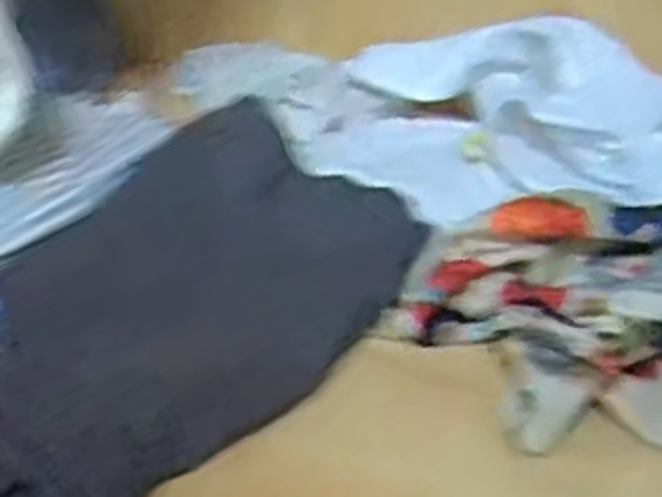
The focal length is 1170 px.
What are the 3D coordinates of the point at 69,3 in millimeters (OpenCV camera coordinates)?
(-178, -168, 806)

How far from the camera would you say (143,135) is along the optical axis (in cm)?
67.3

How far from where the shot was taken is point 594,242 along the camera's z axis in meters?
0.625

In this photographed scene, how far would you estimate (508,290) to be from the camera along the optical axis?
1.954 feet

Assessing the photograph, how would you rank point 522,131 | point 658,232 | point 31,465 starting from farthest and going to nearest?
point 522,131 → point 658,232 → point 31,465

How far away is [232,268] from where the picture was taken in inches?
25.28

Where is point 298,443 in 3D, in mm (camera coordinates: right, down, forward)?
(-15, 92, 550)

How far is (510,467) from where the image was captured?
21.15 inches

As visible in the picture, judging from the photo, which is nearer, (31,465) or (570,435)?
(31,465)

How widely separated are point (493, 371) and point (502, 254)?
94 mm

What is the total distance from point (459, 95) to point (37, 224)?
0.313 meters

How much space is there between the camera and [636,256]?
613 mm

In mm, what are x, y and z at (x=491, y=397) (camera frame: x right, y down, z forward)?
(78, 72, 561)

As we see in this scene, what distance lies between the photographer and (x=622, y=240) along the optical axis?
0.615 metres

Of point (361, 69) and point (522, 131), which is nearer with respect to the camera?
point (522, 131)

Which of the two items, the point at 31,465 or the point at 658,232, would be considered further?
the point at 658,232

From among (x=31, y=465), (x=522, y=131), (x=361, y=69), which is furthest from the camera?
(x=361, y=69)

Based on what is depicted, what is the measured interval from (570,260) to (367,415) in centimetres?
15.1

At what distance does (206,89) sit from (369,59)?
12.8cm

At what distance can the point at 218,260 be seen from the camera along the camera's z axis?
0.647m

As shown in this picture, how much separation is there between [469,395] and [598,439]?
2.56 inches

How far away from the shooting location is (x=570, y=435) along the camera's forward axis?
21.38 inches

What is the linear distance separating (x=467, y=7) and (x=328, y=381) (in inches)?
19.55
